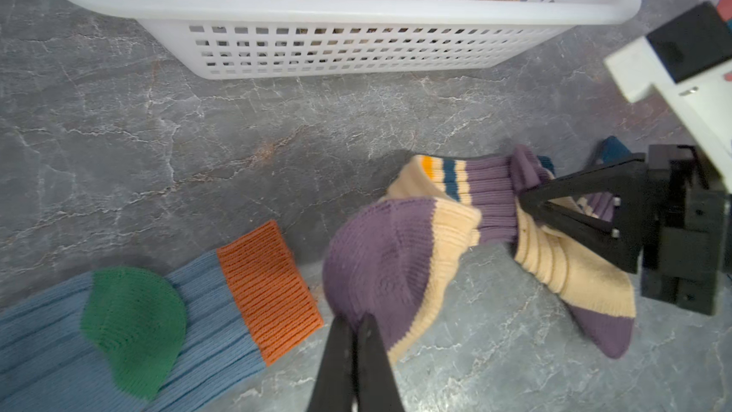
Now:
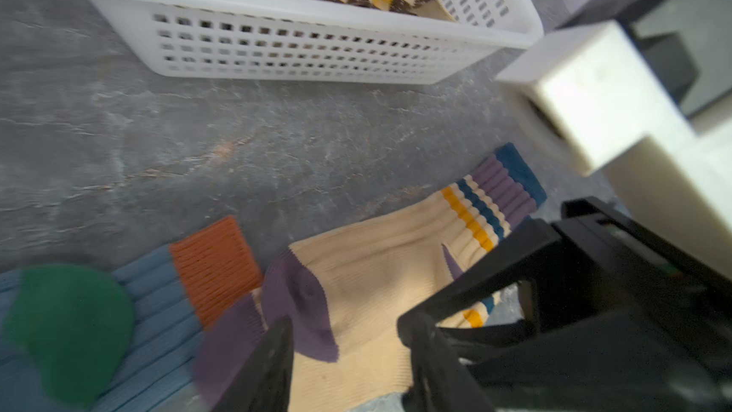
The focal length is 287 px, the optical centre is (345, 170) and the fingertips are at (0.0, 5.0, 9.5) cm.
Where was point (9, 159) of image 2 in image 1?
[80, 168]
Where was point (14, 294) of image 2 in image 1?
[88, 294]
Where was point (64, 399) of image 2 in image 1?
[131, 390]
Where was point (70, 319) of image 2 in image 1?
[133, 319]
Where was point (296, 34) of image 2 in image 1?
[337, 32]
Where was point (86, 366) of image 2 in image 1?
[149, 362]
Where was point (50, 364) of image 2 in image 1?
[119, 359]
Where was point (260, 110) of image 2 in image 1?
[301, 109]
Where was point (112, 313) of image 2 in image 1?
[168, 315]
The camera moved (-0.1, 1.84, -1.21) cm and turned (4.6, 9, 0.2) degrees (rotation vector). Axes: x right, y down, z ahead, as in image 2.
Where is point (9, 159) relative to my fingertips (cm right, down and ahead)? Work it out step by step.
In image 1: (80, 168)
Lens distortion: small
With the camera's turn undone = (80, 168) rotated by (-4.6, -9, -0.2) degrees = (-20, 194)
Shift in y = 194 - 159 = 35 px
Pixels from centre = 194 - 170 = 24 px
Depth = (focal length · move down - pixels from centre · move ahead) / shift = (287 · 1.84 - 24 · (-1.21)) / 35 = (528.08 - (-29.04)) / 35 = 557.12 / 35 = 15.9 cm
Right of the camera = (x - centre x) · depth / focal length = (9 - 345) · 15.9 / 287 = -18.6 cm
Down from the camera = (y - centre y) · depth / focal length = (159 - 170) · 15.9 / 287 = -0.6 cm
Offset = (right, down, depth) - fingertips = (-18.6, -0.6, 15.9) - (0.0, 5.0, 9.5) = (-18.6, -5.6, 6.4) cm
If I closed now, would that point be between the fingertips? no
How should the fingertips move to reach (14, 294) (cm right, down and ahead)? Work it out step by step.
In image 1: (88, 294)
Lens distortion: small
With the camera's turn undone = (88, 294) rotated by (-4.6, -9, -0.2) degrees = (-22, 350)
Shift in y = 350 - 294 = 56 px
Pixels from centre = 350 - 170 = 180 px
Depth = (focal length · move down - pixels from centre · move ahead) / shift = (287 · 1.84 - 180 · (-1.21)) / 56 = (528.08 - (-217.8)) / 56 = 745.88 / 56 = 13.3 cm
Right of the camera ≈ -15.4 cm
Down from the camera ≈ 5.4 cm
Offset = (right, down, depth) - fingertips = (-15.4, 5.4, 13.3) - (0.0, 5.0, 9.5) = (-15.4, 0.4, 3.8) cm
If I closed now, would that point be between the fingertips? no
